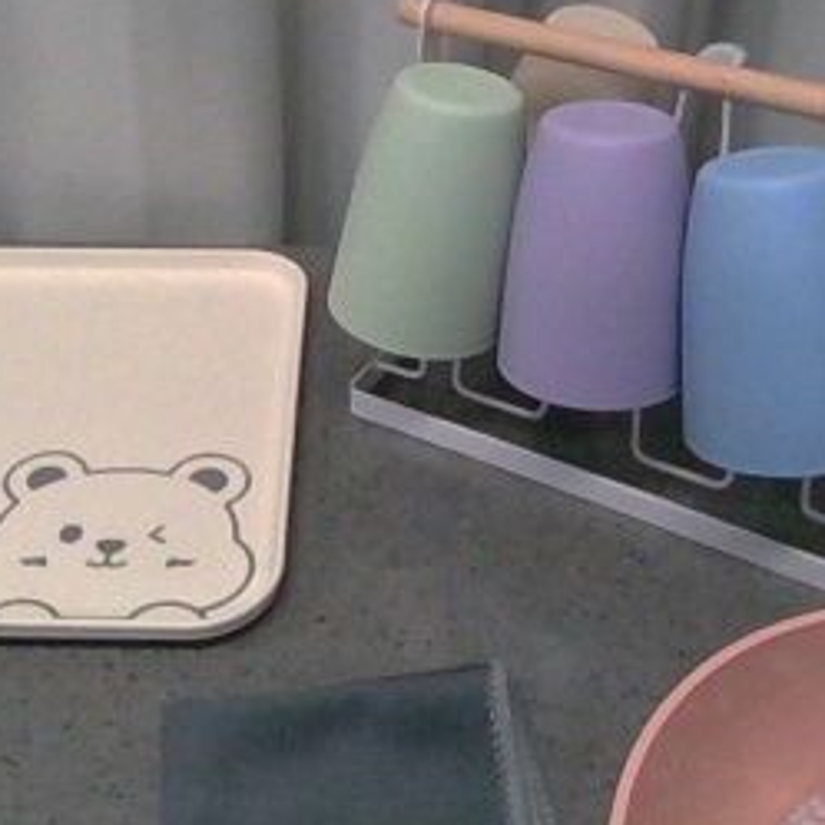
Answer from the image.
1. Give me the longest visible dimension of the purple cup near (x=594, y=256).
about 119 mm
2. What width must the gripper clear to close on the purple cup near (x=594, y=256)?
about 66 mm
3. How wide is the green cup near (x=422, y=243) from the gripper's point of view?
about 68 mm
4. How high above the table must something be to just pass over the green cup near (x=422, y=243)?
about 163 mm
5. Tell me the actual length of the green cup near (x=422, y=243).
about 123 mm
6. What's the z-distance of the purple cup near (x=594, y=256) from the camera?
about 497 mm
